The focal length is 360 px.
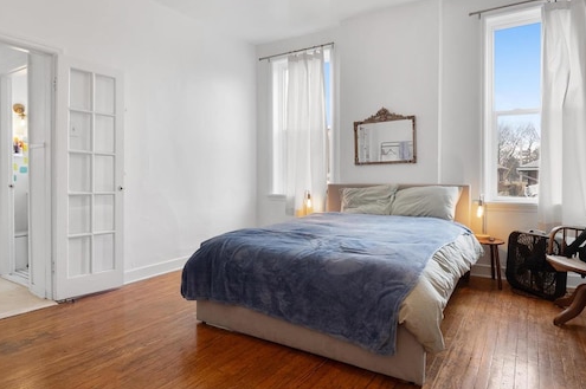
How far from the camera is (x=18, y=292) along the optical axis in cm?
341

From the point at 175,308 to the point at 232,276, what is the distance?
95 cm

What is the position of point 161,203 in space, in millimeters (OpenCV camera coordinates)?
(-1484, 103, 4147)

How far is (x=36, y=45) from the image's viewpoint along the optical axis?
3.03 meters

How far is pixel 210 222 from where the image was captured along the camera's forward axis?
4.76m

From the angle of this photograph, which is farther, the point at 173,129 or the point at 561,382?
the point at 173,129

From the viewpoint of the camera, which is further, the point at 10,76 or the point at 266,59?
the point at 266,59

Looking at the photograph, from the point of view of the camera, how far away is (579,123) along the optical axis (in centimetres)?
315

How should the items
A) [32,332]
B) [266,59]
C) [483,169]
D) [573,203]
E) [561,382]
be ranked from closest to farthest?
[561,382]
[32,332]
[573,203]
[483,169]
[266,59]

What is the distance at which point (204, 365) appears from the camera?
2079mm

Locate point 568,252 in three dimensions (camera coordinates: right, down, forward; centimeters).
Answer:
(213, 45, 267)

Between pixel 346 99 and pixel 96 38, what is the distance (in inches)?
109

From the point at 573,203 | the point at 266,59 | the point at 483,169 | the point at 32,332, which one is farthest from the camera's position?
the point at 266,59

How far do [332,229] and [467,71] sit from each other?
96.8 inches

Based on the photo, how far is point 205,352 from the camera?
7.35 feet

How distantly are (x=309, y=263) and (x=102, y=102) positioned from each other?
2.70 meters

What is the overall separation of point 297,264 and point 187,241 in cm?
268

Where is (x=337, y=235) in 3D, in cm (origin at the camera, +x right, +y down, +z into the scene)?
(33, 30, 261)

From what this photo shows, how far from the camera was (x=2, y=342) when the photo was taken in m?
2.44

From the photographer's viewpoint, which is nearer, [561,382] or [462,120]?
[561,382]

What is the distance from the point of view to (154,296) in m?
3.36

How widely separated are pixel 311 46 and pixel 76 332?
4182 mm

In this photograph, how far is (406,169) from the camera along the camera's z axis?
4.14 m
